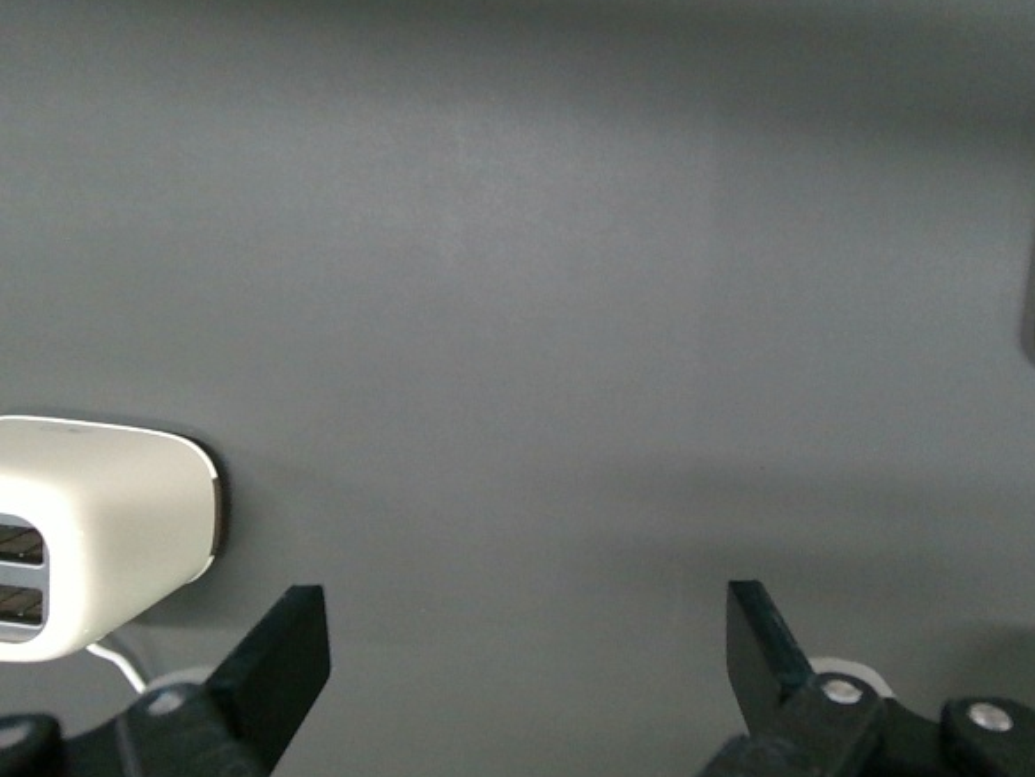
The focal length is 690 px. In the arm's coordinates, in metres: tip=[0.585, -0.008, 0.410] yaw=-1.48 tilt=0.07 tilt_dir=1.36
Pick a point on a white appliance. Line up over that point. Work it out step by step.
White appliance: pixel (89, 529)
Where the gripper would land: (593, 407)
Offset right in the image ≈ -0.330 m
Offset up in the image ≈ -0.057 m
Image right, in the arm's axes = (cos(yaw), sin(yaw)) = (cos(-1.48), sin(-1.48)) = (0.091, -0.996)
Image up, in the arm's axes = (-sin(yaw), cos(yaw)) = (0.996, 0.091)
Move = offset right × image right + offset up × image up = -0.330 × (0.091, -0.996) + (-0.057) × (0.996, 0.091) = (-0.087, 0.323) m
Target = tip + move = (0.585, -0.008) + (-0.087, 0.323) = (0.498, 0.315) m
Distance to move = √((-0.087)² + 0.323²) = 0.335 m
Lined up before moving (within 0.02 m)? 0.335 ≥ 0.02, so no
